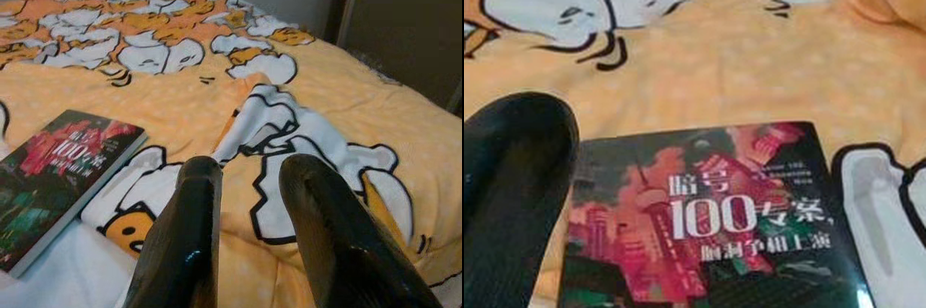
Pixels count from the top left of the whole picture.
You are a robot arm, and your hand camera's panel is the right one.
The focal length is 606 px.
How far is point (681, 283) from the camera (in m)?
0.273
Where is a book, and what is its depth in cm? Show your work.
Pixel: (728, 292)
Endpoints: (563, 272), (859, 272)
Apparent size = 859 - 563 = 296 px
Physical size ≈ 13.7 cm
Distance from the camera = focal length × physical size / apparent size = 606 × 13.7 / 296 = 28.0 cm
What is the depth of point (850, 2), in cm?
50.7
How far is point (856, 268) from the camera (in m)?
0.279
